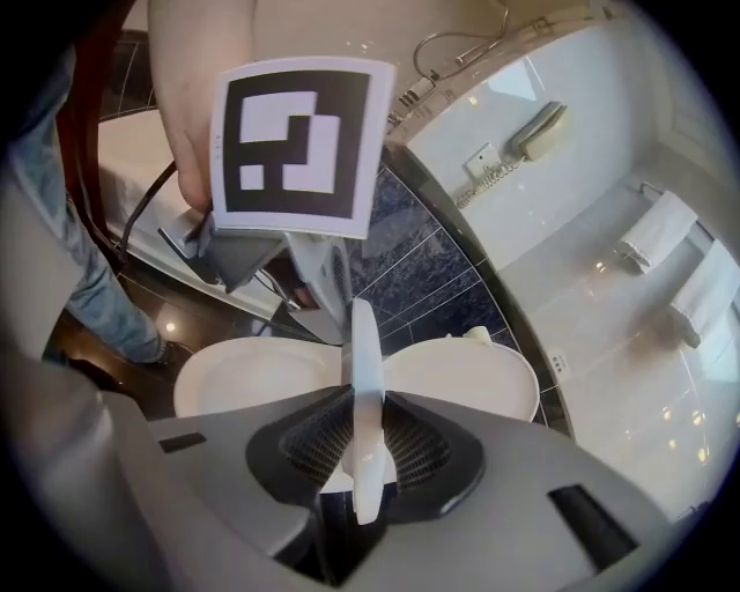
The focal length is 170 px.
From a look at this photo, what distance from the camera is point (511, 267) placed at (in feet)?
1.861

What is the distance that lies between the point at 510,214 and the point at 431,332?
1.816 feet

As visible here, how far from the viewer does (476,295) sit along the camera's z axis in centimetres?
65.0

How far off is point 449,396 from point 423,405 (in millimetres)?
391

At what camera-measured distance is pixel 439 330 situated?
2.402 ft

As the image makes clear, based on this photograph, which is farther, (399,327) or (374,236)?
(399,327)

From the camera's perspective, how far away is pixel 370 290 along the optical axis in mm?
679

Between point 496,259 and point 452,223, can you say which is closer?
point 452,223

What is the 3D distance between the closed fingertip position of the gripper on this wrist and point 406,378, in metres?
0.415

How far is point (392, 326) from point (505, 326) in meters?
0.526

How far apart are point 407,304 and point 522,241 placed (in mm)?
520

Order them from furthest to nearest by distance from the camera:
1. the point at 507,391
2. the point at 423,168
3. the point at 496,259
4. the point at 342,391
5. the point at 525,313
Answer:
the point at 496,259 > the point at 525,313 > the point at 423,168 > the point at 507,391 > the point at 342,391

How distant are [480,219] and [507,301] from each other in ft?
1.028

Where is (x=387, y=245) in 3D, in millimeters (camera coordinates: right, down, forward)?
(52, -173, 519)

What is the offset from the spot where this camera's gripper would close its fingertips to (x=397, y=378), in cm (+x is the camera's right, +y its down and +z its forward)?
(8.4, 17.3, 38.0)

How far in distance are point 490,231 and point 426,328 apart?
490 mm

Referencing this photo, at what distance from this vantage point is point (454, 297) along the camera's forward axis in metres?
0.731

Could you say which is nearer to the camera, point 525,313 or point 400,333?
point 525,313

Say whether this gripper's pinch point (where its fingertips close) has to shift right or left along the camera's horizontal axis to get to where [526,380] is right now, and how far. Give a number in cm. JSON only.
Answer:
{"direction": "right", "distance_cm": 34.9}

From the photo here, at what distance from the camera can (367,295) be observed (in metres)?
0.699

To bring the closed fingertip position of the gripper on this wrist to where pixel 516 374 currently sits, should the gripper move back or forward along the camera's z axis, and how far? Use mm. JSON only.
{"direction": "forward", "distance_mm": 205}

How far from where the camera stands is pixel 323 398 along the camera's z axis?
0.288 ft

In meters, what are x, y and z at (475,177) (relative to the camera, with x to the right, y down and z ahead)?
(0.262, -0.312, 0.344)

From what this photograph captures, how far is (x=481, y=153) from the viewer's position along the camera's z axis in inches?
11.71

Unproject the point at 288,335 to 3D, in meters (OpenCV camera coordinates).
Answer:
(-0.444, 0.183, 0.880)

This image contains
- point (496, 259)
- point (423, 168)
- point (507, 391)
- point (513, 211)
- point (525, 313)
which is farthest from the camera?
point (496, 259)

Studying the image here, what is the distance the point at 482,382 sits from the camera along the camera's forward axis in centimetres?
35.3
